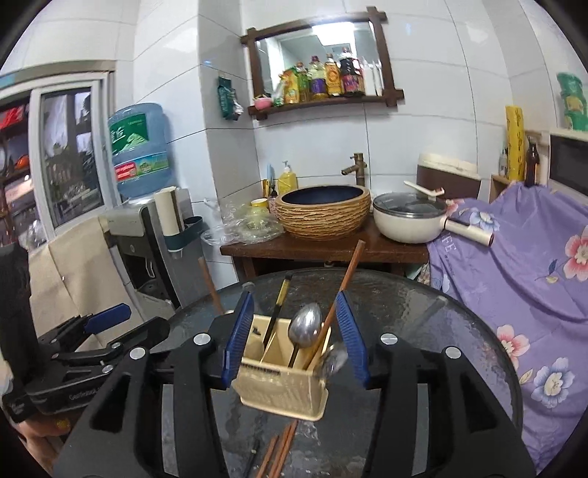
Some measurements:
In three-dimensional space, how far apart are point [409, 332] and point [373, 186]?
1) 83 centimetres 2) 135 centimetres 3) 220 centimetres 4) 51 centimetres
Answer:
1
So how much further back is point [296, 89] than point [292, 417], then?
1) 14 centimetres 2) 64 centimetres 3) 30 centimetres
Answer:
2
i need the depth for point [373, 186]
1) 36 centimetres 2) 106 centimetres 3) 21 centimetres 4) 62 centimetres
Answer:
2
